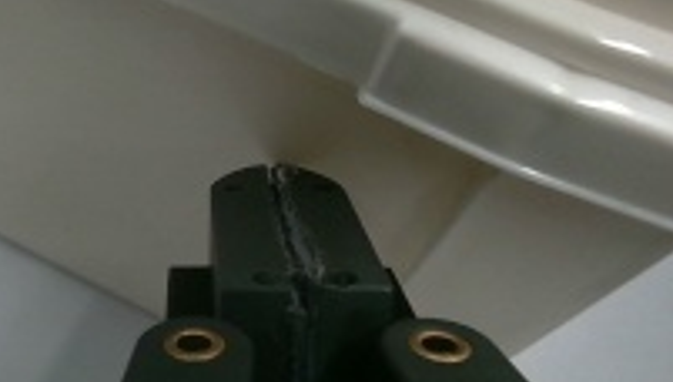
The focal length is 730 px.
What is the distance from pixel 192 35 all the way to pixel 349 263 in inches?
1.27

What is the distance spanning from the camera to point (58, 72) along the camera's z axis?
119mm

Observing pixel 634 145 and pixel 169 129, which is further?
pixel 169 129

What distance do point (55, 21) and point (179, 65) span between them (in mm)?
26

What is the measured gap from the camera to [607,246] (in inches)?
3.49

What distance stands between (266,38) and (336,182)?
1.00 inches

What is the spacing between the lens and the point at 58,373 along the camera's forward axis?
6.65 inches

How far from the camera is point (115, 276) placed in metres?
0.17

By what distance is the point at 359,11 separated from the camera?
0.07m

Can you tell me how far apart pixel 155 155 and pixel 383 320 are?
55 millimetres

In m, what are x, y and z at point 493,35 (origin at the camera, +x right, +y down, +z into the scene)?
(0.014, -0.014, 0.069)

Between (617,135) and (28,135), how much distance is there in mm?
107

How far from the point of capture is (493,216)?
9.1 centimetres

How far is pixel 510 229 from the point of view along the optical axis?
0.09m

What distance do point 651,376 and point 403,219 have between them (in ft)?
0.46

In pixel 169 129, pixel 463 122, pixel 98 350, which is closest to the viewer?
pixel 463 122

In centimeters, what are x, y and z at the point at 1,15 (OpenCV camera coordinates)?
(-5.5, -2.9, 11.2)

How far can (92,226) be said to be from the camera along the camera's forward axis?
0.16m

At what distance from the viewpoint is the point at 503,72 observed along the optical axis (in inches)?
3.04

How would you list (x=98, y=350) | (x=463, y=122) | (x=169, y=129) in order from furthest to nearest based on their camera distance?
(x=98, y=350), (x=169, y=129), (x=463, y=122)

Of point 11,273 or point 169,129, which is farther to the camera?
point 11,273

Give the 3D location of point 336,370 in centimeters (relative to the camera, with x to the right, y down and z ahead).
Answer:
(0.0, 1.9, 7.9)
